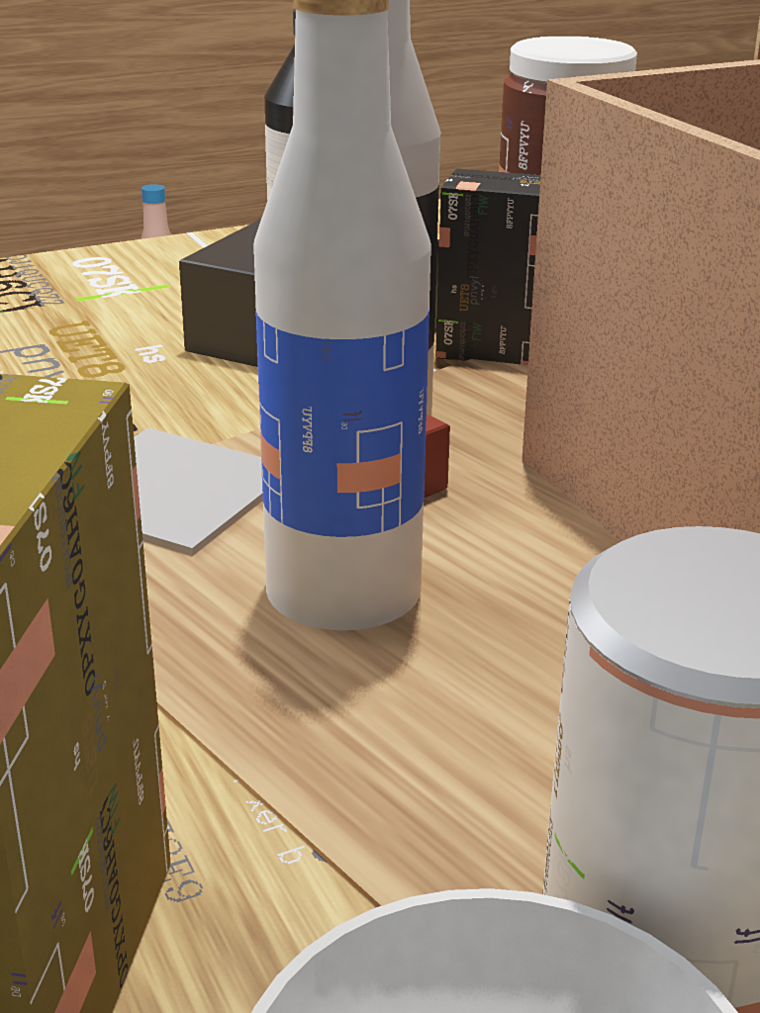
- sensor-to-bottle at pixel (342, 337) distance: 44.9 centimeters
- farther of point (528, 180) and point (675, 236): point (528, 180)
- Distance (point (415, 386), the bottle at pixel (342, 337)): 3.6 centimeters
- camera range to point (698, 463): 50.4 centimeters
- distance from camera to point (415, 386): 47.2 centimeters
